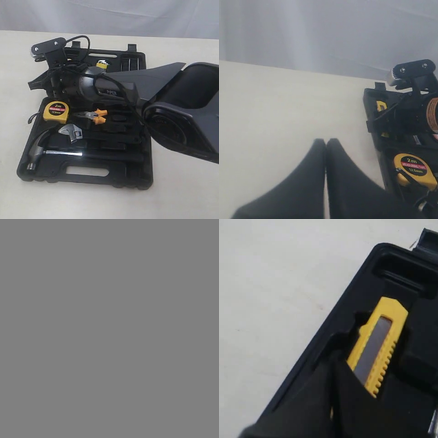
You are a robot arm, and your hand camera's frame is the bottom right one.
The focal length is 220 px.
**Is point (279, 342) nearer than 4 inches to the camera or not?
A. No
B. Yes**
A

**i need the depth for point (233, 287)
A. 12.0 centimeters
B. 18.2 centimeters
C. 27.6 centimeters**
B

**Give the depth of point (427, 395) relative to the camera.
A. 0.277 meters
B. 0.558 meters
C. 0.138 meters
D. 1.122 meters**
C

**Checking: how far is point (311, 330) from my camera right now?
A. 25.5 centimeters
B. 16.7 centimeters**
B

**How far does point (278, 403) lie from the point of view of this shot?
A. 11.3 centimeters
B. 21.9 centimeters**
A

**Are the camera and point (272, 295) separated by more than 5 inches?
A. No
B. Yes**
B

